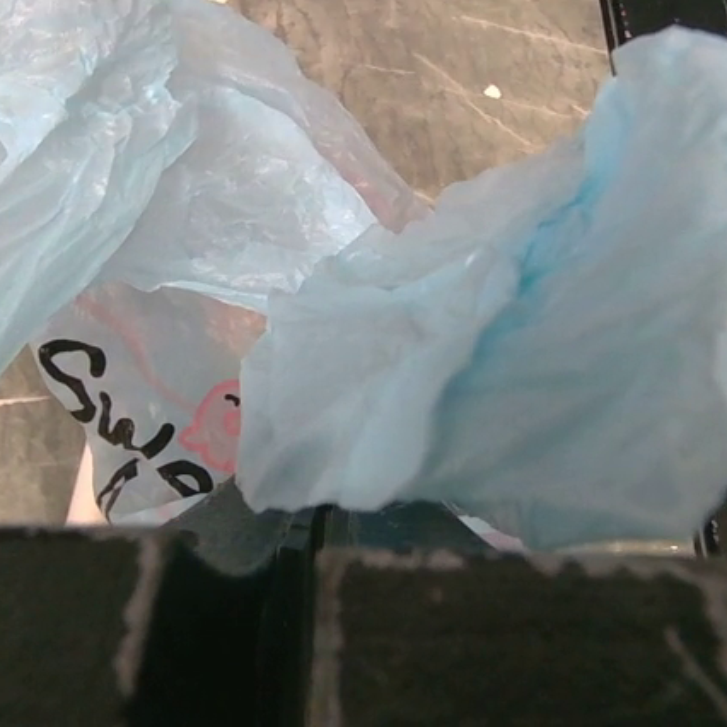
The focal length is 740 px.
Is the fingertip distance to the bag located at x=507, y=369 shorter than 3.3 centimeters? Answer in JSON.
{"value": false}
